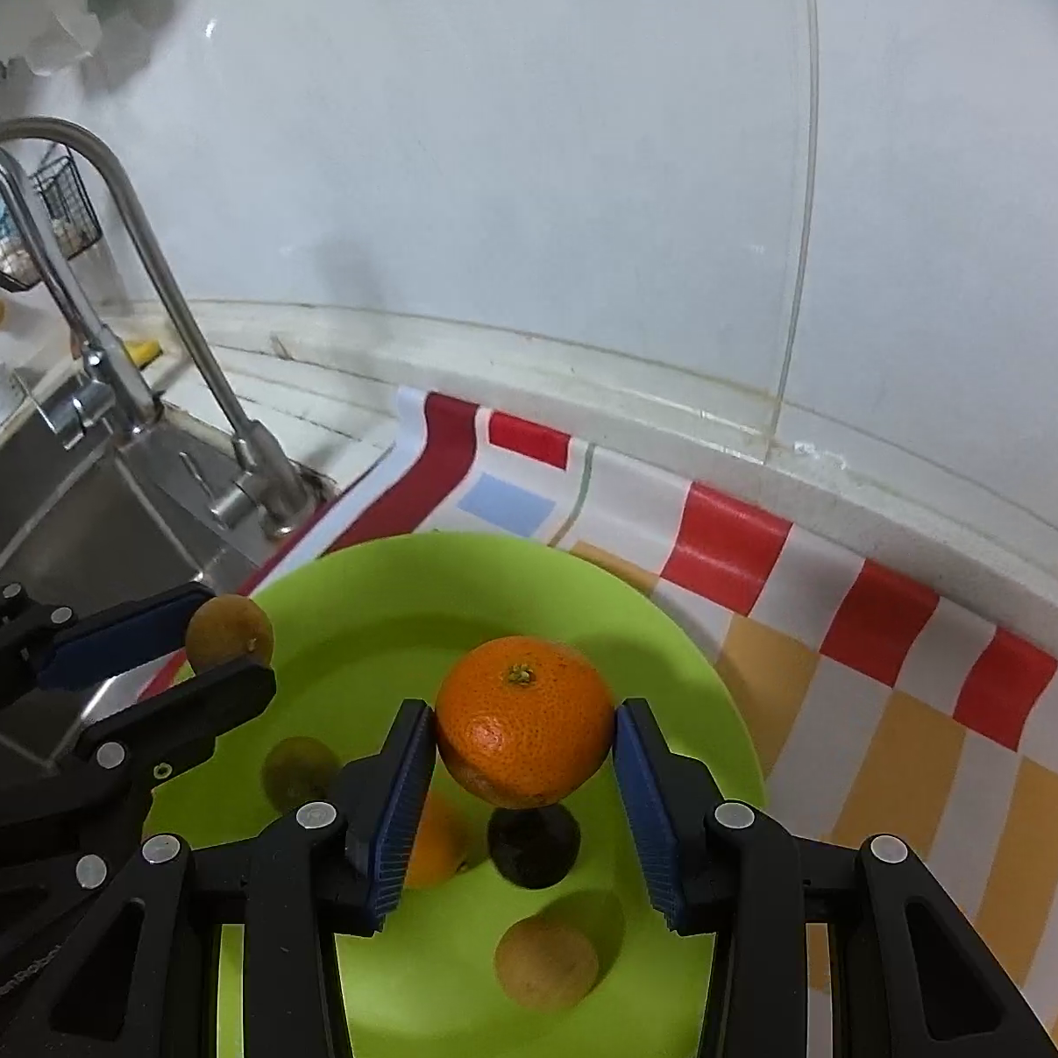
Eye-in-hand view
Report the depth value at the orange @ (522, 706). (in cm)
I'd say 10.8 centimetres.
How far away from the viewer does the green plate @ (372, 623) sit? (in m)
About 0.196 metres from the camera.
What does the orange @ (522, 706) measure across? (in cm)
Somewhere near 3.8 centimetres.
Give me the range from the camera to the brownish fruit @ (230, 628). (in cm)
The camera is 12.7 centimetres from the brownish fruit @ (230, 628).
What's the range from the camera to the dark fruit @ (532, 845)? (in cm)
The dark fruit @ (532, 845) sits about 12.7 centimetres away.
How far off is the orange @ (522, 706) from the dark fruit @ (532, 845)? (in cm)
Roughly 4.8 centimetres in a straight line.
